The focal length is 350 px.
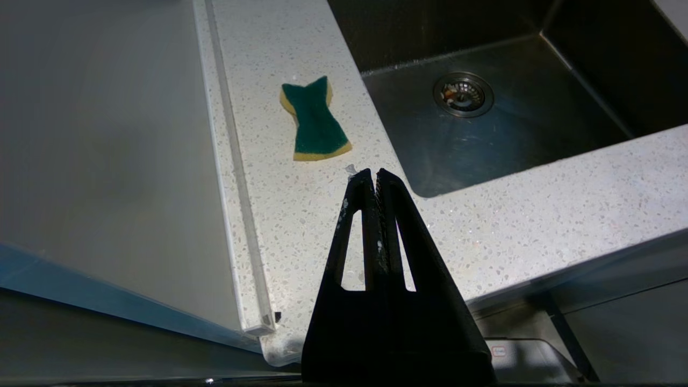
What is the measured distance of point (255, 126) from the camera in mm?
383

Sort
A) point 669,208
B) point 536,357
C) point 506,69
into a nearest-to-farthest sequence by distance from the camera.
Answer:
point 669,208
point 506,69
point 536,357

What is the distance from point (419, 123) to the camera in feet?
2.147

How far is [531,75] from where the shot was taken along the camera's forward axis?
69.6 cm

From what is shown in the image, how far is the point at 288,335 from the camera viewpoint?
0.284 meters

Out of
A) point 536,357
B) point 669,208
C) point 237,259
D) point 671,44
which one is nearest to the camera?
point 237,259

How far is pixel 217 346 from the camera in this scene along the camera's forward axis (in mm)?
248

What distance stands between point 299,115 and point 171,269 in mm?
239

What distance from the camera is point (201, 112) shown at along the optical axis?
30.9 cm

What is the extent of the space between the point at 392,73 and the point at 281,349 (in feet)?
1.960

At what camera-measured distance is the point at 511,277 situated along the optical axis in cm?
30.2

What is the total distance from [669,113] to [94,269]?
30.41 inches

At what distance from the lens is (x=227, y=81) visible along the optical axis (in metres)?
0.405

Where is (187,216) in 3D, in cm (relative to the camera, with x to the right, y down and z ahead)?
(-9.0, 1.0, 20.4)

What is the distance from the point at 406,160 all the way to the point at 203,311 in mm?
486

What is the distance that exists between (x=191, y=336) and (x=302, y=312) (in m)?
0.100

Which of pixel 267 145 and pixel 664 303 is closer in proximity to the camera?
pixel 267 145

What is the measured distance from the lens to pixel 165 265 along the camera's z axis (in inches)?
6.18

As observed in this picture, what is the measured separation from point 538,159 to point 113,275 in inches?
25.85

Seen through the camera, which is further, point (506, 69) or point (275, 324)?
point (506, 69)

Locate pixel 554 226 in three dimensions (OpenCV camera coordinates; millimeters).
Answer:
(200, 24, 322)

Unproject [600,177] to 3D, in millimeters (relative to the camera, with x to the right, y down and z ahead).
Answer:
(261, -23, 344)

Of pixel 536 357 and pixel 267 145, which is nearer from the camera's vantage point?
pixel 267 145
